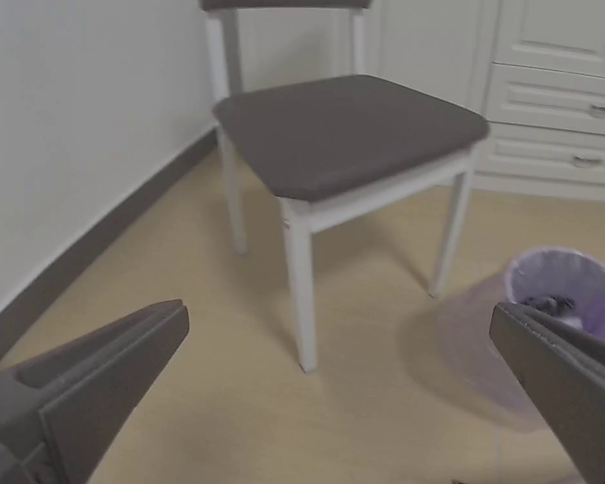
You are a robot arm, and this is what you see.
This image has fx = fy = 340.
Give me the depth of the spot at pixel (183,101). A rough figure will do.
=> around 109 cm
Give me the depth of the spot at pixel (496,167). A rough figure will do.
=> around 98 cm
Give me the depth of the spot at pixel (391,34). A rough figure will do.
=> around 80 cm
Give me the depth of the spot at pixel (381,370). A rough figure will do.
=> around 65 cm
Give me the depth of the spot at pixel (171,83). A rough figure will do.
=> around 100 cm
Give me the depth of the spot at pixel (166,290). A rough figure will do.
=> around 82 cm
